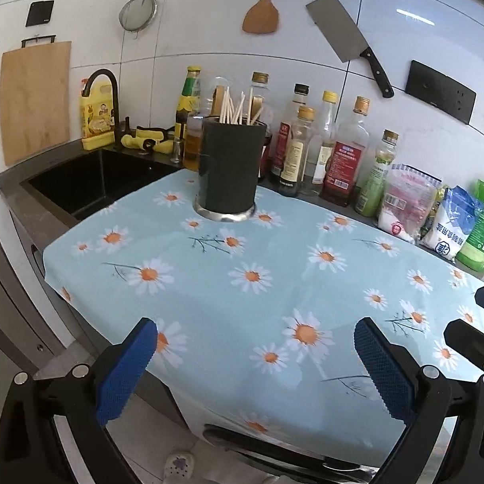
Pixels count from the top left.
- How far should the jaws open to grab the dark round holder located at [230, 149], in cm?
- Roughly 9.8 centimetres.
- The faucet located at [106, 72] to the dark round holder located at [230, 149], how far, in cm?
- About 55.0 centimetres.
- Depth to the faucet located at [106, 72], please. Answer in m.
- Its depth is about 0.467 metres.
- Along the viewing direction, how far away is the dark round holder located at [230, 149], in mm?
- Estimated at 344 millimetres.
